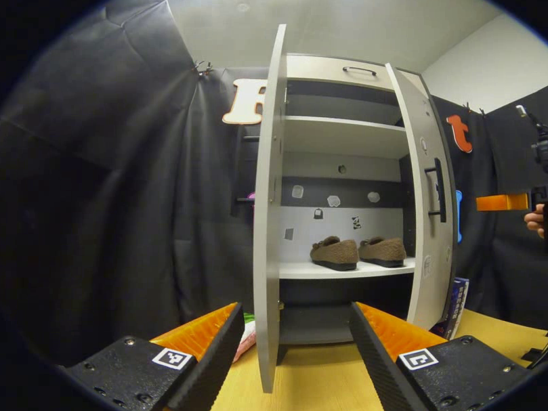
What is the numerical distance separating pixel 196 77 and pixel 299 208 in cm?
95.2

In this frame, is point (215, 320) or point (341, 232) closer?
point (215, 320)

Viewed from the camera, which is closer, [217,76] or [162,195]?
[162,195]

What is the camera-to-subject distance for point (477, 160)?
0.715 meters

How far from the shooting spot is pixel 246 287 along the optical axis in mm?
831

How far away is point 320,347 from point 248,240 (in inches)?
21.08

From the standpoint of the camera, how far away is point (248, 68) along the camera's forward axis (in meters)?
0.946

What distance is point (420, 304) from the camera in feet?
0.951

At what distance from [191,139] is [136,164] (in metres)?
0.348

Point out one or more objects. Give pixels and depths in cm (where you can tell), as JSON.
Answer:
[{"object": "black handle", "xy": [439, 190]}, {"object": "wooden table", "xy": [305, 397]}, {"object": "white shoe cabinet", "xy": [339, 136], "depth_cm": 65.3}]

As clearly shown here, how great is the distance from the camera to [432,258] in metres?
0.327

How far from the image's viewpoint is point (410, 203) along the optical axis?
2.302ft

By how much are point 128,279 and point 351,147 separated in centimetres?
91.3

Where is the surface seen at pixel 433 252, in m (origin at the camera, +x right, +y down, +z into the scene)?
(0.313, 0.106, 0.332)

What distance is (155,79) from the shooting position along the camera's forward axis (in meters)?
0.583

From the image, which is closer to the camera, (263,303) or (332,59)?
(263,303)

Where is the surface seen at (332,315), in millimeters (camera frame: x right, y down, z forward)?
(174, 390, 572)

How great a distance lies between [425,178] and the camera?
1.136ft
